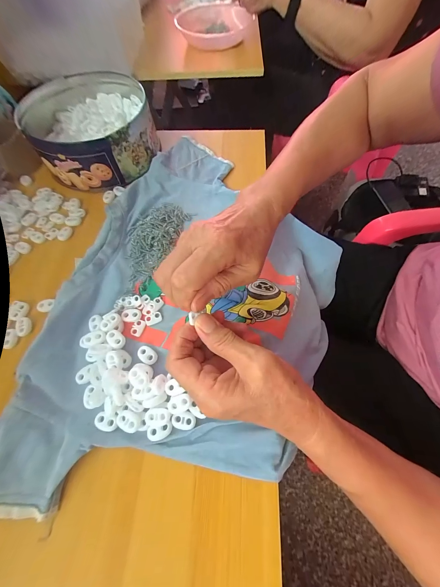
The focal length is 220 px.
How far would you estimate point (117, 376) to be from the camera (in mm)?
218

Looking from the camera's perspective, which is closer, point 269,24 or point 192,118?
point 269,24

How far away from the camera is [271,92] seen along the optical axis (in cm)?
61.2

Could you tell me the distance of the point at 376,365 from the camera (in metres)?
0.347

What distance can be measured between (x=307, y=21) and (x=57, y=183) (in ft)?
1.923

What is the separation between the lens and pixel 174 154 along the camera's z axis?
381mm

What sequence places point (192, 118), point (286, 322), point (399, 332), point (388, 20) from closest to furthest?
point (286, 322) → point (399, 332) → point (388, 20) → point (192, 118)

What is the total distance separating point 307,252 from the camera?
1.098 ft

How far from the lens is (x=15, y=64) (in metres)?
0.464

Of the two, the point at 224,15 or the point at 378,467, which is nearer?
the point at 378,467

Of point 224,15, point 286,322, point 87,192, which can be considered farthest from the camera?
point 224,15

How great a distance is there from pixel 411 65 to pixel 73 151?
38.3 centimetres

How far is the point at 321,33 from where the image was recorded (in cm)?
45.2

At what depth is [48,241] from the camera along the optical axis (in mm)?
312

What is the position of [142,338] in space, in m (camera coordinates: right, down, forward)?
(-0.086, 0.050, 0.249)

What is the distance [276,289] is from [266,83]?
62.5 centimetres

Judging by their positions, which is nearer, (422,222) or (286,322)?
(286,322)

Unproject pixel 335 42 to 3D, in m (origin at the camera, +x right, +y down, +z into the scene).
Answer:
(0.235, -0.510, 0.458)

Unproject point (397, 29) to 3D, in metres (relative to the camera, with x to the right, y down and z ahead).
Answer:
(0.345, -0.513, 0.437)

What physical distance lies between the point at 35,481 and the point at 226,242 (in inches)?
10.22

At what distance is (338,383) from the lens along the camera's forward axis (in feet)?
1.142

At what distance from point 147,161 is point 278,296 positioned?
0.297 meters

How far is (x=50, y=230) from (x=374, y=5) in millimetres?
704
